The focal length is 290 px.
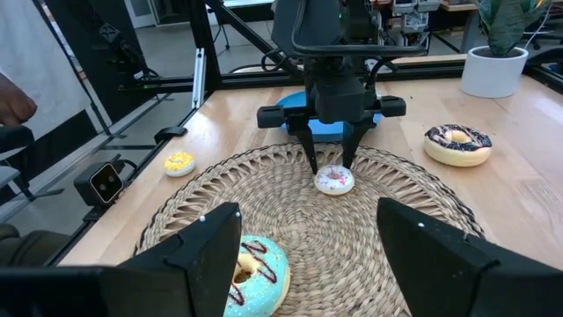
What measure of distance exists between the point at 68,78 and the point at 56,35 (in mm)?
329

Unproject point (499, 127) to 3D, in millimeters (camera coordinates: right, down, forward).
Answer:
(341, -58, 453)

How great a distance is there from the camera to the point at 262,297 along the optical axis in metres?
0.221

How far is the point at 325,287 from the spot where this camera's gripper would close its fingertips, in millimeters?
171

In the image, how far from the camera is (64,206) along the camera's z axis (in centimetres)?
184.2

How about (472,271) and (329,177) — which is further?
(329,177)

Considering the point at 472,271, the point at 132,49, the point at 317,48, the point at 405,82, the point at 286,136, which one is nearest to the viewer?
the point at 472,271

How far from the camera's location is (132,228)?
34.1 cm

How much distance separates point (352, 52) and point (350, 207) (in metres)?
0.166

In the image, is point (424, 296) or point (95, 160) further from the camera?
point (95, 160)

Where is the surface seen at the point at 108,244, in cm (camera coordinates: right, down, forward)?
(-20.1, 9.2, 32.4)

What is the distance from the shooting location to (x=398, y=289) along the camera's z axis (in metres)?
0.244

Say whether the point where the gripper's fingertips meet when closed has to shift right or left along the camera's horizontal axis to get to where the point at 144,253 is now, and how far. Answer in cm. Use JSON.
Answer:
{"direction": "left", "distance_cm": 4.2}

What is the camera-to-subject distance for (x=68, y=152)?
7.491ft

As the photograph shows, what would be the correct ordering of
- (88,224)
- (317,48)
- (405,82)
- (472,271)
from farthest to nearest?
(405,82) > (88,224) > (317,48) > (472,271)

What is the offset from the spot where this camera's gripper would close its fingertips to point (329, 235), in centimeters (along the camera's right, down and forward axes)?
(3.6, 5.7, 18.9)

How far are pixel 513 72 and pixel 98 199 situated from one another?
0.702m

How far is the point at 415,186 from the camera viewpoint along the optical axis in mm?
347

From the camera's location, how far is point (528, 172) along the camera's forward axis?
0.358m

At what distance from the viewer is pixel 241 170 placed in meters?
0.411

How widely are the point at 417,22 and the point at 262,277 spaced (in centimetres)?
221.7

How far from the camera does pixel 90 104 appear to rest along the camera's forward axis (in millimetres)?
2509

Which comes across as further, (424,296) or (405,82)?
(405,82)

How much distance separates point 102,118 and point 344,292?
2968 mm

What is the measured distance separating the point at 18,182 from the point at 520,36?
2644 mm

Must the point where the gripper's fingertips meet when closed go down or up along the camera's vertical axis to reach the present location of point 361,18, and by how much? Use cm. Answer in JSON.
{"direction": "up", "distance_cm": 19.5}

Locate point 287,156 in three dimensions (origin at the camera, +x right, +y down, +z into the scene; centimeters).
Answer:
(0.3, -1.0, 42.7)
